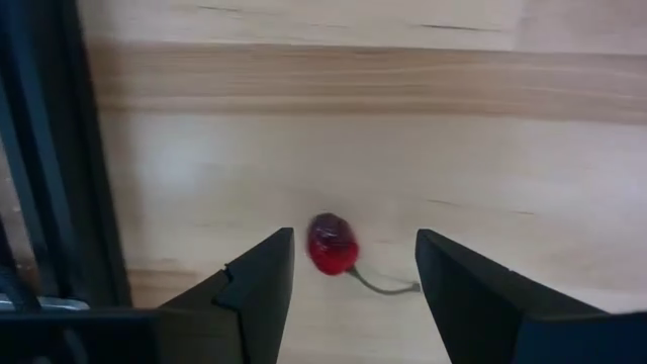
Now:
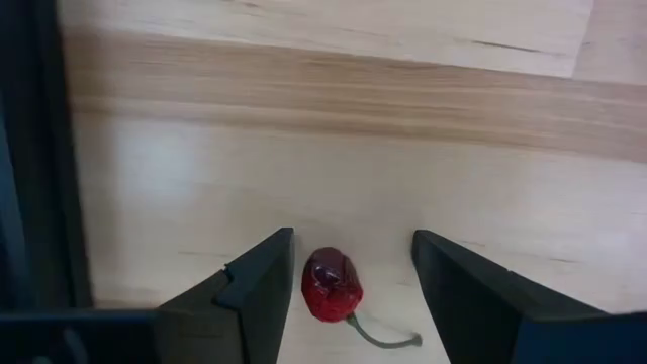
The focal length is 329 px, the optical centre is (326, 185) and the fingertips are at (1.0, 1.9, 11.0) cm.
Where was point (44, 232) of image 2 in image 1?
[84, 212]
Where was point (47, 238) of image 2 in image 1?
[86, 217]
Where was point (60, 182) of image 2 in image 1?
[93, 170]
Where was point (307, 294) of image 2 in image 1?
[311, 253]
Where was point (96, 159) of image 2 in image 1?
[121, 149]
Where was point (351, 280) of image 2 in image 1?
[349, 239]
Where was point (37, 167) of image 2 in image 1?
[75, 158]
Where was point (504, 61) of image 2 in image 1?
[453, 40]
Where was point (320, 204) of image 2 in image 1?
[318, 178]
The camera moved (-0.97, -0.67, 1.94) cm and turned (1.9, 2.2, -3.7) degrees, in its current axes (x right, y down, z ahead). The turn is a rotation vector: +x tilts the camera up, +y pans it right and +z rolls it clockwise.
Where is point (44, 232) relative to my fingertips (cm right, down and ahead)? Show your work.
Same point in image 1: (84, 212)
Lens distortion: small
With the camera's turn undone = (84, 212) rotated by (-1.9, -2.2, 3.7) degrees = (62, 207)
Parallax in y = 207 - 232 = -25 px
Pixels from centre = 207 - 185 = 22 px
Depth = (focal length * move down - pixels from centre * move ahead) / parallax = (329 * (-0.67) - 22 * 1.94) / (-25) = (-220.43 - 42.68) / (-25) = -263.11 / (-25) = 10.5 cm
Right of the camera = (x - centre x) * depth / focal length = (44 - 326) * 10.5 / 329 = -9.0 cm
Down from the camera = (y - centre y) * depth / focal length = (232 - 185) * 10.5 / 329 = 1.5 cm
Offset = (right, down, depth) - fingertips = (-9.0, 1.5, 10.5) - (1.0, 1.9, 11.0) = (-10.0, -0.4, -0.5) cm
Is that point where the fingertips would close? no
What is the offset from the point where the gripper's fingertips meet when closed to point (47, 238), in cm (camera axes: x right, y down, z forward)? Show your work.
Same point in image 1: (86, 217)
Lens distortion: small
With the camera's turn undone = (86, 217) rotated by (-1.9, -2.2, 3.7) degrees = (63, 213)
Parallax in y = 213 - 238 = -25 px
Pixels from centre = 213 - 185 = 28 px
Depth = (focal length * move down - pixels from centre * move ahead) / parallax = (329 * (-0.67) - 28 * 1.94) / (-25) = (-220.43 - 54.32) / (-25) = -274.75 / (-25) = 11.0 cm
Right of the camera ≈ -9.5 cm
Down from the camera ≈ 1.8 cm
Offset = (right, down, depth) - fingertips = (-9.5, 1.8, 11.0) - (1.0, 1.9, 11.0) = (-10.5, -0.1, 0.0) cm
Is that point where the fingertips would close? no
